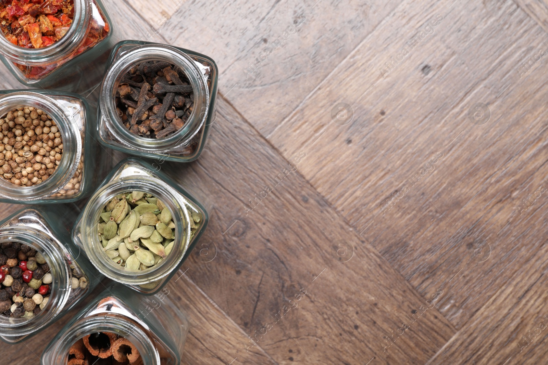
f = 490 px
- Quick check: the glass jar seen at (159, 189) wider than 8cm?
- no
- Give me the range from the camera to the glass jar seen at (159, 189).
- about 21.3cm
